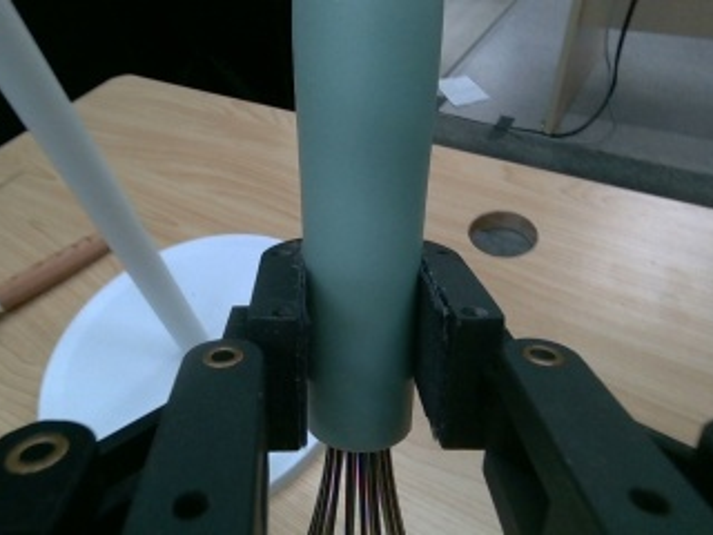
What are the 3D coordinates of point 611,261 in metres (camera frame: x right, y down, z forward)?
(0.175, -0.004, 0.344)

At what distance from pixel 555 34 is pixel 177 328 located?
2179mm

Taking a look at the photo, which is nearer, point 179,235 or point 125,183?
point 179,235

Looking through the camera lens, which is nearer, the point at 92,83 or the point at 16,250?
the point at 16,250

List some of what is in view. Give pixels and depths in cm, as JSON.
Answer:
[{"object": "whisk", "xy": [364, 168], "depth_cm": 8.0}]

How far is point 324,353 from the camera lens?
0.094 meters

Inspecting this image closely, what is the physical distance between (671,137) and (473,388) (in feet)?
5.651

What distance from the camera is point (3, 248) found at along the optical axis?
414 millimetres

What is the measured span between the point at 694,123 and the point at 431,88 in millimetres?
1797

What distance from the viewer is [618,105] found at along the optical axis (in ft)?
5.295

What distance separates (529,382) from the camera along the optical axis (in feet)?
0.222

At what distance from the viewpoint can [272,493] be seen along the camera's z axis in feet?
0.838

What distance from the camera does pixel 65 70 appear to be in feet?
3.763

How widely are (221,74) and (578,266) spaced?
1451 mm

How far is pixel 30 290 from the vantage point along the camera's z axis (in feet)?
1.185

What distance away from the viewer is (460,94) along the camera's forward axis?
5.803ft

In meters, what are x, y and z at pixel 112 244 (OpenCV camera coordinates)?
(-0.119, -0.011, 0.228)

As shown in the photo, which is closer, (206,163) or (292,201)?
(292,201)
